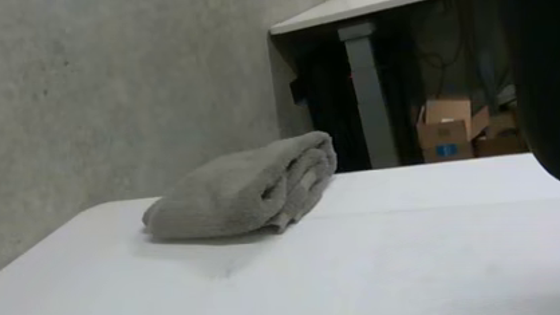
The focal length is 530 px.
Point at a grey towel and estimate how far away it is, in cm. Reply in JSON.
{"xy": [247, 186], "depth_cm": 59.6}
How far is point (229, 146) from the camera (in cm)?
141.6
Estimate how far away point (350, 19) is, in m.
1.84
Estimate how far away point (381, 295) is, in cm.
45.2
